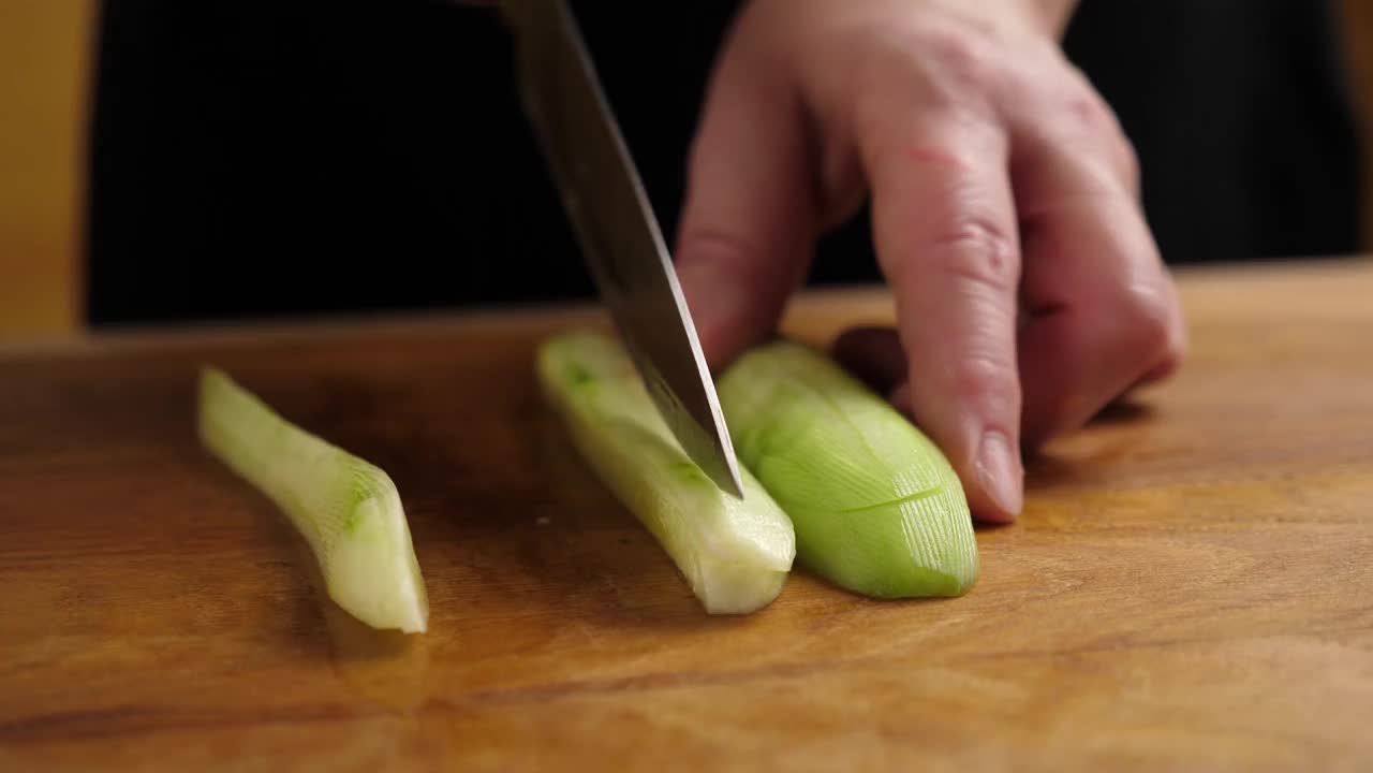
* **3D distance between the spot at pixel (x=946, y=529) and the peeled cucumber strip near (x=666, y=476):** 4.7 centimetres
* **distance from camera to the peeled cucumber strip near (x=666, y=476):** 31.3 centimetres
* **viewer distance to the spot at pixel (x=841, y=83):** 36.8 centimetres
